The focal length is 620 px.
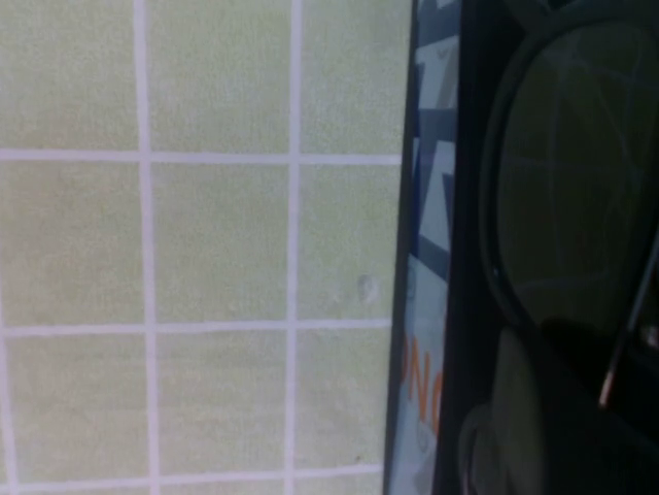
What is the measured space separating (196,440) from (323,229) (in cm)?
7.5

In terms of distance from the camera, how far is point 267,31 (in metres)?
0.17

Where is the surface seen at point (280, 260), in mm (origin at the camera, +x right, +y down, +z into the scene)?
(-14, 0, 184)

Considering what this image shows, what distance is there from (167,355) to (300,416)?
0.148 ft

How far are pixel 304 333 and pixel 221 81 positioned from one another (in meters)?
0.08

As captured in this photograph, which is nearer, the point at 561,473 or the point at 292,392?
the point at 561,473

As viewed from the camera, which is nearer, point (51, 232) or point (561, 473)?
point (561, 473)

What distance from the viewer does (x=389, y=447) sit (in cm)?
20.1

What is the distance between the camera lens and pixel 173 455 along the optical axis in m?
0.19

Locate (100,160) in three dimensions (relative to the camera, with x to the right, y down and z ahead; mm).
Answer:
(-61, -27, 170)

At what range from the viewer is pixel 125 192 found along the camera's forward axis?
173 millimetres

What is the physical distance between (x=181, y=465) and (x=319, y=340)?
5.7 cm

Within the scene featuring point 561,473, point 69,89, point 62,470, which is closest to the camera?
point 561,473

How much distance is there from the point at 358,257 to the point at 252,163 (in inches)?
1.65

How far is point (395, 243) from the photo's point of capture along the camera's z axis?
189mm

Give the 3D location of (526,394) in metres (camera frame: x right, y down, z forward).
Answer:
(0.027, 0.018, 0.086)

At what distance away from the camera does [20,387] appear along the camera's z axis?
179 millimetres

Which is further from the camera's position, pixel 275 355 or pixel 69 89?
pixel 275 355

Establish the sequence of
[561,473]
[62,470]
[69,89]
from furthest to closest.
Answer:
[62,470] → [69,89] → [561,473]

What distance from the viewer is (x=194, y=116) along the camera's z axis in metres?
0.17

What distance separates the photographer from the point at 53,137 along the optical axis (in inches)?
6.57

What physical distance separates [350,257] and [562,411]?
0.360ft

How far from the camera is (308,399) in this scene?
0.639ft
